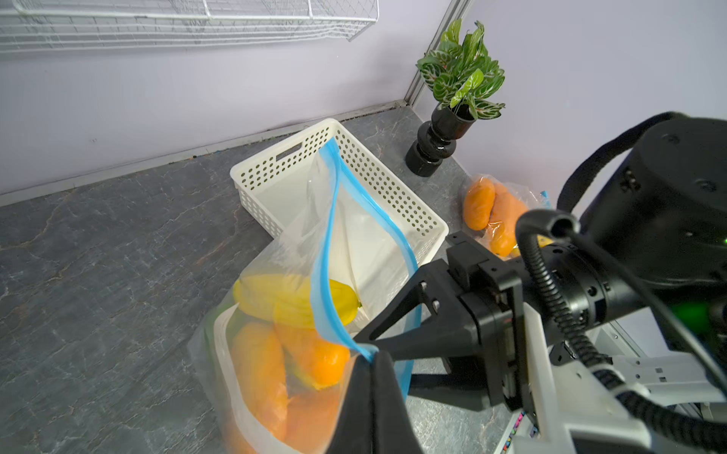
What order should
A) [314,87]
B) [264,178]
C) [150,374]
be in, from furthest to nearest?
[314,87] > [264,178] > [150,374]

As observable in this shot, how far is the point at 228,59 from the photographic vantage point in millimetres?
442

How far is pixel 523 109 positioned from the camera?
651mm

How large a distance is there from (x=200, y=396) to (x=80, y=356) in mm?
151

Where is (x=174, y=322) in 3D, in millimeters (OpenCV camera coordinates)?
(-276, 132, 366)

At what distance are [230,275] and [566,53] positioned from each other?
80.7cm

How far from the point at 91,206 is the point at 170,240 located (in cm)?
12.5

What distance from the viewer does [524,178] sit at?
70.4 cm

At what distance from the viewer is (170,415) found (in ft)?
1.054

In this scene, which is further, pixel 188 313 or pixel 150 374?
pixel 188 313

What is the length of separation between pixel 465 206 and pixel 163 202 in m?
0.641

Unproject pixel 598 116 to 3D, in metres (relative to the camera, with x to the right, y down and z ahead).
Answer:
(0.509, -0.221, 0.561)

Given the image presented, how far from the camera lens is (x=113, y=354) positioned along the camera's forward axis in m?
0.329

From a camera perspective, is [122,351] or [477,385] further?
[122,351]

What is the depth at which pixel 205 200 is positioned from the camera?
46.3 cm

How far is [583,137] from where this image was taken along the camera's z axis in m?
0.590

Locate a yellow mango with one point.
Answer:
(291,300)

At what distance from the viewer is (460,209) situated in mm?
689
